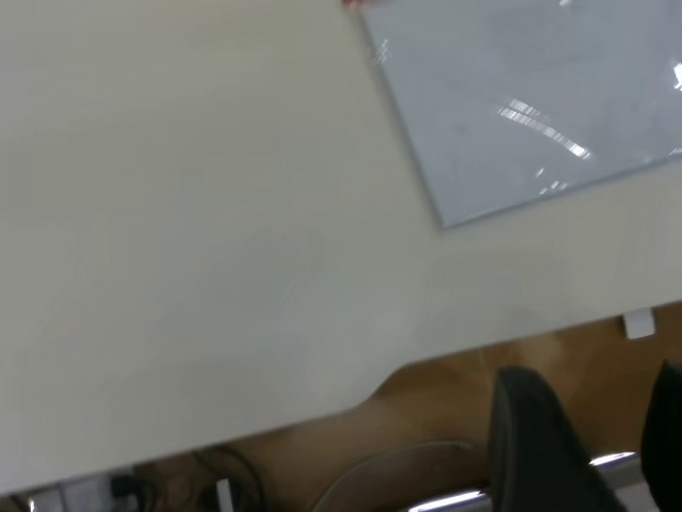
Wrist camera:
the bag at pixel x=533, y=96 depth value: 58.4 centimetres.
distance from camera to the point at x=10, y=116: 53.3 centimetres.
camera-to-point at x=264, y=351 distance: 50.9 centimetres.
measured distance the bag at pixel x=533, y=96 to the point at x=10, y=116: 44.2 centimetres.
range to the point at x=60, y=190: 52.4 centimetres.
